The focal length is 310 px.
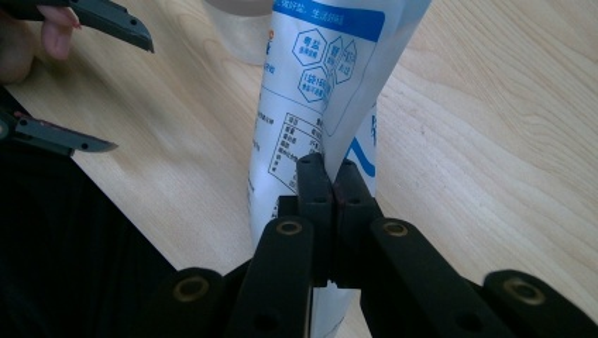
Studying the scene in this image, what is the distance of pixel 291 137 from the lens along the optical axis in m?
0.13

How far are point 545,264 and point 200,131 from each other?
29.3cm

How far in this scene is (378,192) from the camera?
0.24 metres

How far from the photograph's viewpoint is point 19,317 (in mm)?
238

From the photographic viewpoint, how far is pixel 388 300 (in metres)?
0.06

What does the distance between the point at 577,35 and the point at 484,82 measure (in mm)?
87

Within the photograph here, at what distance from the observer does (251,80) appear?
24.3 cm

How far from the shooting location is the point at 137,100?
0.24 meters

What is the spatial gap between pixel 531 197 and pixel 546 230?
0.03 meters

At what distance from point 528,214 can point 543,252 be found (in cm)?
3.2

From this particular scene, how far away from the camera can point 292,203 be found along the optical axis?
0.312ft

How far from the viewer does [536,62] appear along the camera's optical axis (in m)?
0.25

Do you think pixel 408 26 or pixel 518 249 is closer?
pixel 408 26

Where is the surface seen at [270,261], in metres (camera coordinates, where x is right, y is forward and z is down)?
(-0.006, 0.062, 0.019)

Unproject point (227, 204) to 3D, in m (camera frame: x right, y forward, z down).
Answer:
(-0.055, 0.238, 0.028)

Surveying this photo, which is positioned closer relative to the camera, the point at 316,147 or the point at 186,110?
the point at 316,147

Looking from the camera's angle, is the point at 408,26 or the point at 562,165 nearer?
the point at 408,26
